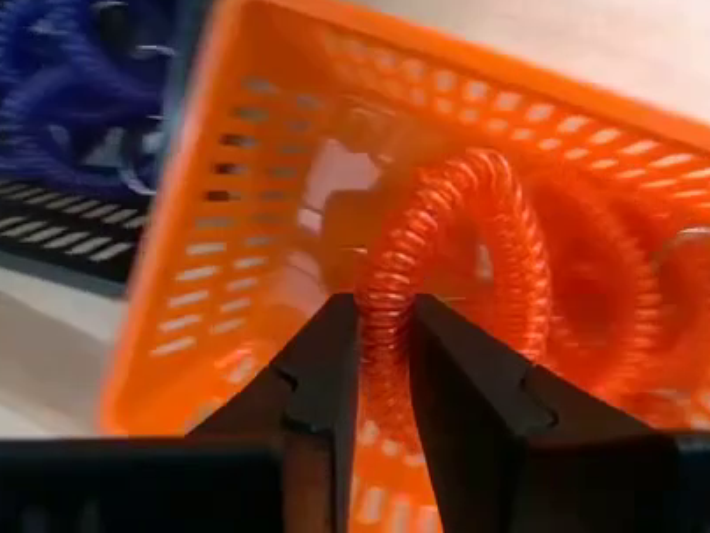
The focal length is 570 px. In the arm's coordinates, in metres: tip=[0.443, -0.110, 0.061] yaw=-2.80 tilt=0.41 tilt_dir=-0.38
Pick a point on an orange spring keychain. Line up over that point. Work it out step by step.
Orange spring keychain: at (466, 252)
Spot straight below the gripper: (386, 315)
Gap right in the image: about 0.011 m
Gap up in the image: about 0.005 m
Image right, in the arm's axes = (cos(yaw), sin(yaw)) = (cos(-2.80), sin(-2.80)) = (-0.942, -0.335)
Image up, in the arm's axes = (-sin(yaw), cos(yaw)) = (0.335, -0.942)
Move = gap right * image right + gap up * image up = 0.011 * (-0.942, -0.335) + 0.005 * (0.335, -0.942) = (-0.009, -0.008) m
Goal = tip + move = (0.443, -0.110) + (-0.009, -0.008) = (0.434, -0.118) m
Distance to move = sqrt((-0.009)^2 + (-0.008)^2) = 0.012 m
Lined up before the move (within 0.02 m)? 0.012 < 0.02, so yes
